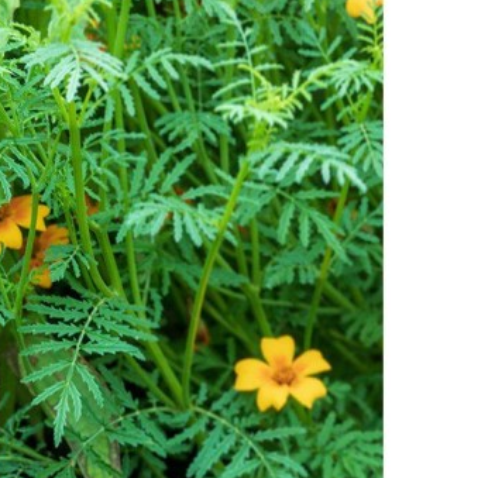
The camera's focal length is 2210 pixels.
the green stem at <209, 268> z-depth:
80.7 centimetres
